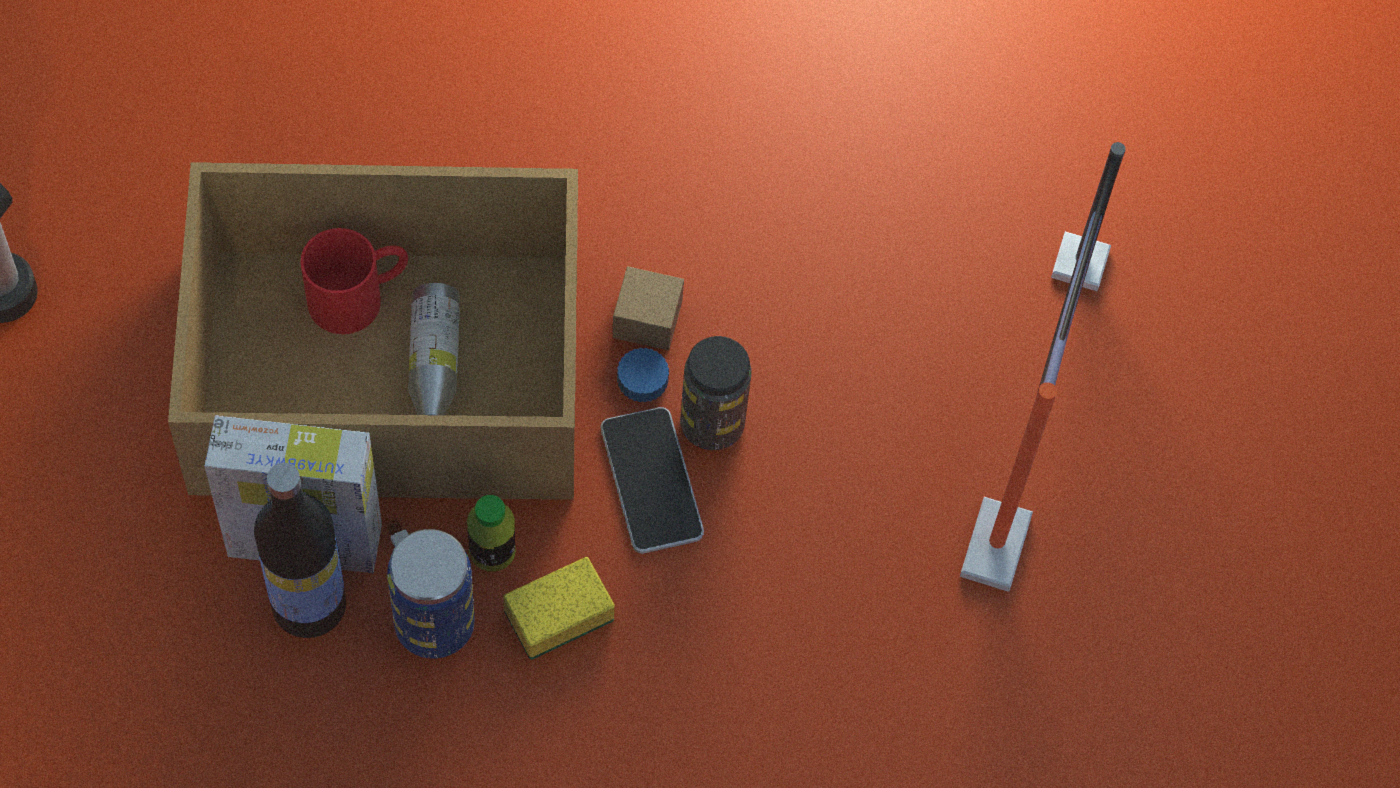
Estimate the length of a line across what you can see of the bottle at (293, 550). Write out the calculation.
True span ≈ 7.3 cm
Edges: (260, 558), (335, 541)
Span in pixels = sqrt((335 - 260)^2 + (558 - 541)^2) = 77 px
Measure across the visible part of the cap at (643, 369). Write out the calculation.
True span ≈ 6.0 cm
Edges: (643, 348), (643, 401)
Span in pixels = 401 - 348 = 53 px
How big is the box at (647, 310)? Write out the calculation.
True span ≈ 7.6 cm
Edges: (640, 343), (655, 273)
Span in pixels = sqrt((655 - 640)^2 + (343 - 273)^2) = 72 px
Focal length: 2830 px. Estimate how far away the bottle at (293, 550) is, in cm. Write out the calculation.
Distance from the camera = focal length * true span / span in pixels = 2830 * 7.3 / 77 = 268.3 cm
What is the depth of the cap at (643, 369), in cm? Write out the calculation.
Distance from the camera = focal length * true span / span in pixels = 2830 * 6.0 / 53 = 320.4 cm
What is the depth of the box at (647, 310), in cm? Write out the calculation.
Distance from the camera = focal length * true span / span in pixels = 2830 * 7.6 / 72 = 298.7 cm
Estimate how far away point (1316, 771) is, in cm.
285.2
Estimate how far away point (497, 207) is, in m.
2.98
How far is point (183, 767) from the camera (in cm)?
280.2
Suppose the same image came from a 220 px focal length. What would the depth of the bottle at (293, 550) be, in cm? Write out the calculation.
Distance from the camera = focal length * true span / span in pixels = 220 * 7.3 / 77 = 20.9 cm
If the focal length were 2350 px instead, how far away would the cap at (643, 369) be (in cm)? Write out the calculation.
Distance from the camera = focal length * true span / span in pixels = 2350 * 6.0 / 53 = 266.0 cm
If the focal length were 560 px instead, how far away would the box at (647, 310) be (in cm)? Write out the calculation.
Distance from the camera = focal length * true span / span in pixels = 560 * 7.6 / 72 = 59.1 cm
